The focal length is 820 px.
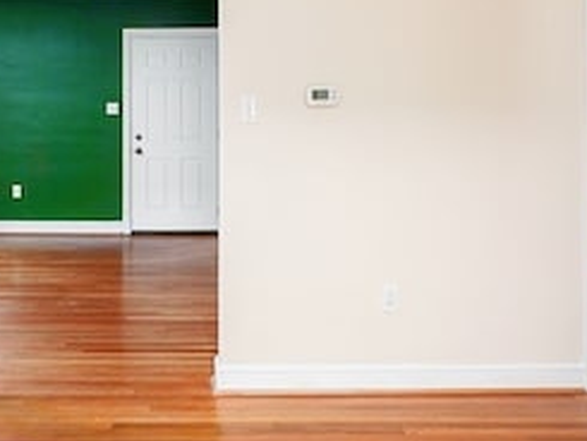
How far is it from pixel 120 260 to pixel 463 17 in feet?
13.0

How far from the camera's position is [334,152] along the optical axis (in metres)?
3.57

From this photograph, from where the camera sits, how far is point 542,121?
3647 millimetres

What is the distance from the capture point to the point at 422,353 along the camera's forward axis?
3.71 metres

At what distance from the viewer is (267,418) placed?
3.35m

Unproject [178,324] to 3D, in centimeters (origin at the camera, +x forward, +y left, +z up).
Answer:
(473, 67, -59)

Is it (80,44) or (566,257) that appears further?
(80,44)

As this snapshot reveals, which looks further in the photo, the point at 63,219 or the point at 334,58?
the point at 63,219

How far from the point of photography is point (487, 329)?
373 centimetres

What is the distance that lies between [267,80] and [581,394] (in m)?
1.88

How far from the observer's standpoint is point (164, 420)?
3.27 meters

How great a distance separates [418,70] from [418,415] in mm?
1415

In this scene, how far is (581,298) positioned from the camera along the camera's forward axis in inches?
148

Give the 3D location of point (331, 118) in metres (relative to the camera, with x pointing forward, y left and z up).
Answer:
(3.55, -0.16, 0.45)

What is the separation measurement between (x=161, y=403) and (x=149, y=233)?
15.3 feet

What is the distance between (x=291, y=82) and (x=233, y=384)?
4.35ft

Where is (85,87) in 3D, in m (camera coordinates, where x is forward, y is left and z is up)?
(7.74, 2.05, 1.30)

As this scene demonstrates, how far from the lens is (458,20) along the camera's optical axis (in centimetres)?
355

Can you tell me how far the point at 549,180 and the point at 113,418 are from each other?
2084 mm

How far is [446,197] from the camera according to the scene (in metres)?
3.64
